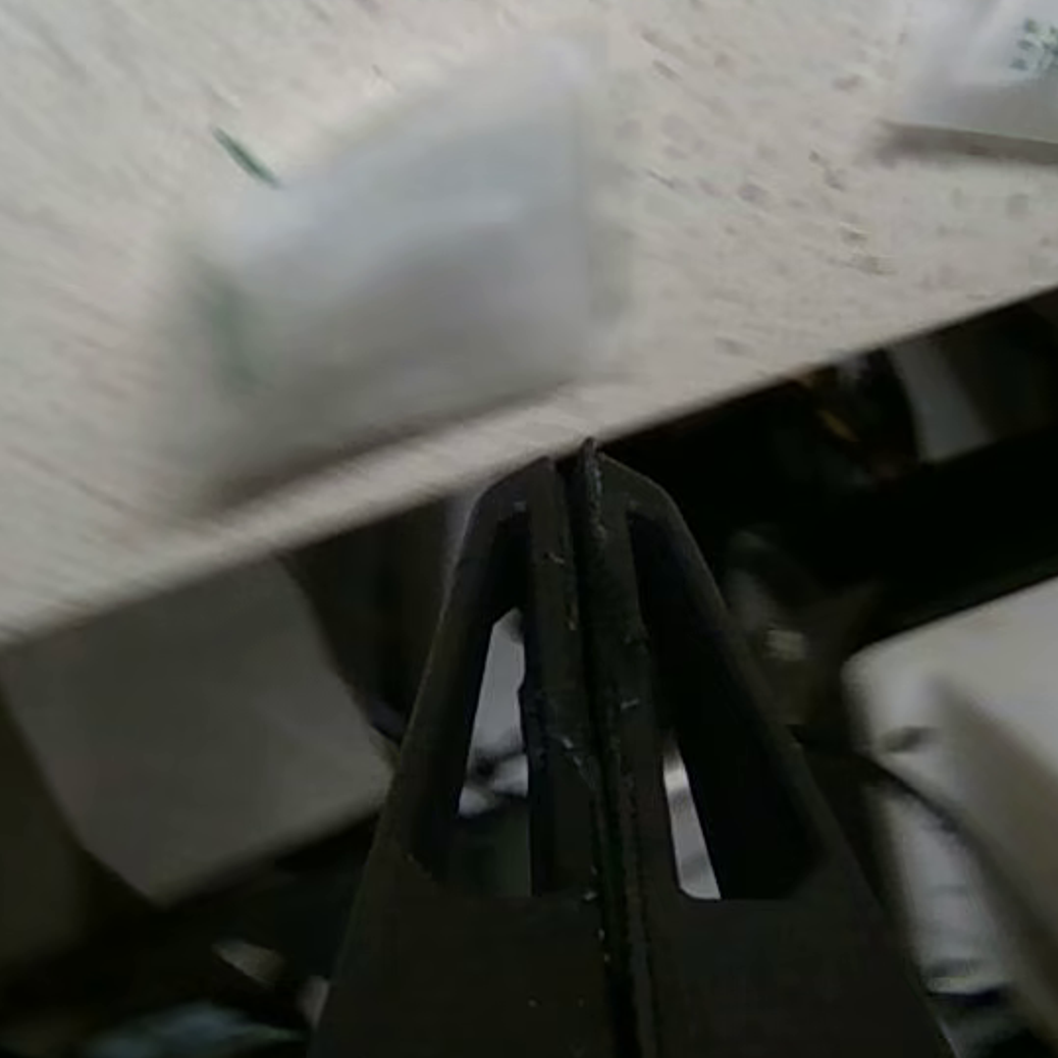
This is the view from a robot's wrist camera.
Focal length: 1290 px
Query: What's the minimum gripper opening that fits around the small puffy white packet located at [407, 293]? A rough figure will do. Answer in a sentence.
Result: The width of the small puffy white packet located at [407, 293] is 0.08 meters.
